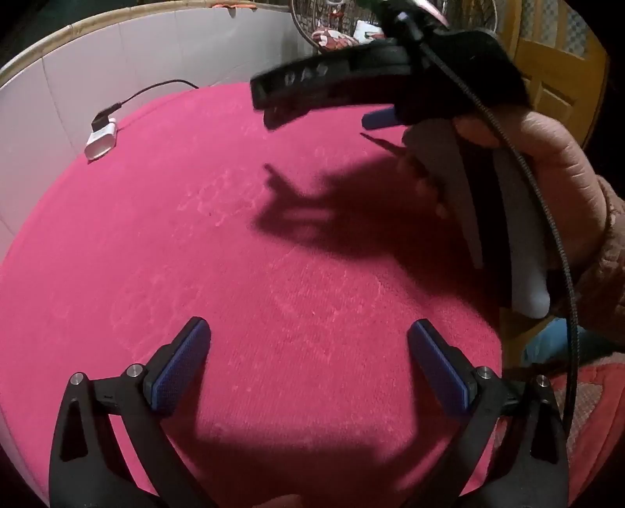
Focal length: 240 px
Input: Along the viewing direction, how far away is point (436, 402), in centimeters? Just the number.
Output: 9.1
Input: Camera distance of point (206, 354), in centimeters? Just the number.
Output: 10.5
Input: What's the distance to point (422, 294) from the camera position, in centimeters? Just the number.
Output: 12.6
